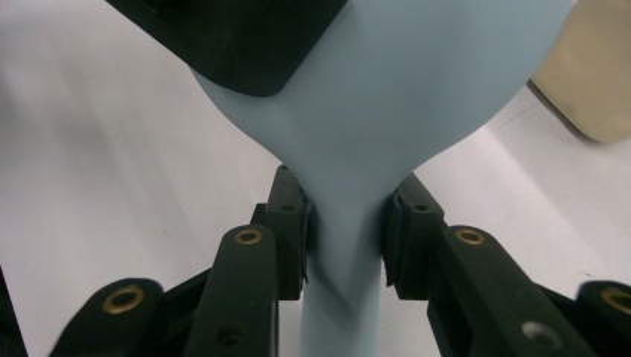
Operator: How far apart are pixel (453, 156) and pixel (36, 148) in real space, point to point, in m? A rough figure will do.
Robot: 0.23
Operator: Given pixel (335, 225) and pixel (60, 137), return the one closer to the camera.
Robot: pixel (335, 225)
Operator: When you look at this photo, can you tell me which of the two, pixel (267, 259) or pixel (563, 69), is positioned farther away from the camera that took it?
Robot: pixel (563, 69)
